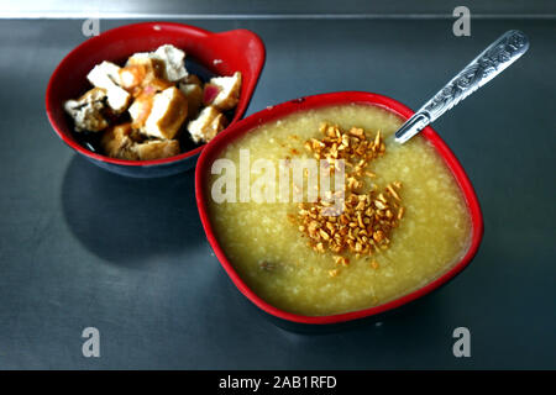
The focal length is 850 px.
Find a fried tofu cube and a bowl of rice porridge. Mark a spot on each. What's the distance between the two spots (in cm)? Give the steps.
Fried tofu cube: at (166, 114), depth ≈ 43.7 cm
Bowl of rice porridge: at (336, 207), depth ≈ 40.6 cm
Gap across the image ≈ 9.8 cm
Depth gap = 43.7 - 40.6 = 3.1 cm
Distance = √(gap across the image² + depth gap²) = √(9.8² + 3.1²) = 10.3 cm
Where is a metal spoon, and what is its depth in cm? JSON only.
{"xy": [467, 82], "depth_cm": 41.5}
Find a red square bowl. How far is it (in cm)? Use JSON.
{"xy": [316, 104], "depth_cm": 44.1}
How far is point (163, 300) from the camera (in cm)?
44.1
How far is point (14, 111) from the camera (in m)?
0.51
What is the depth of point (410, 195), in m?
0.41
